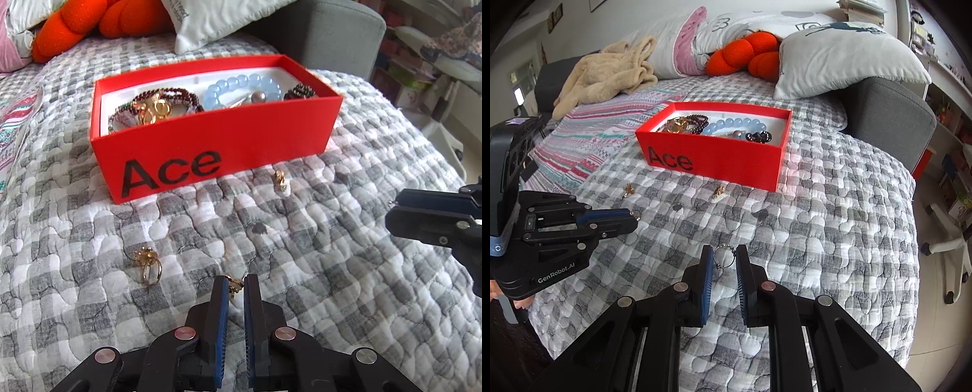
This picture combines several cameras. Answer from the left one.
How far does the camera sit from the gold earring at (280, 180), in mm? The gold earring at (280, 180) sits about 192 mm away.
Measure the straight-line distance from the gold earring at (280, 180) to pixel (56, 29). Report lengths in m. Best guess: 0.676 m.
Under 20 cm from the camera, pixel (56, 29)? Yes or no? No.
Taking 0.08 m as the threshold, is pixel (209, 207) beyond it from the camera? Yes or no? Yes.
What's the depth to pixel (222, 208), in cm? 17.3 cm or so.
